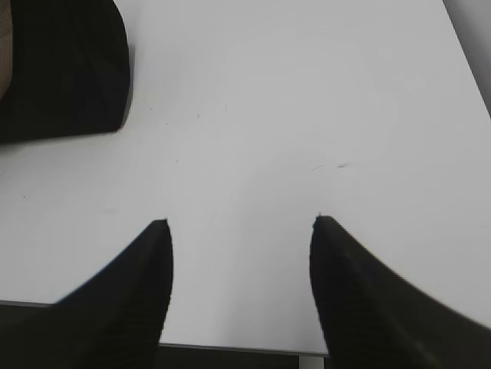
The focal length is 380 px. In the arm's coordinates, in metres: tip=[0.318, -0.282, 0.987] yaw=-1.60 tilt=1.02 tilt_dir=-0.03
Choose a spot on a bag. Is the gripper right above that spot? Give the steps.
Bag: pixel (62, 69)
Going straight down, the gripper lands at: (243, 358)
Gap right in the picture ≈ -0.173 m
Gap up in the picture ≈ 0.247 m
Picture right, in the arm's axes = (cos(yaw), sin(yaw)) = (cos(-1.60), sin(-1.60)) = (-0.029, -1.000)
Picture up, in the arm's axes = (-sin(yaw), cos(yaw)) = (1.000, -0.029)
Move = gap right × picture right + gap up × picture up = -0.173 × (-0.029, -1.000) + 0.247 × (1.000, -0.029) = (0.252, 0.166) m
Target = tip + move = (0.318, -0.282) + (0.252, 0.166) = (0.570, -0.116) m
Length of the move = √(0.252² + 0.166²) = 0.302 m
Lined up (within 0.02 m)? 0.302 ≥ 0.02, so no
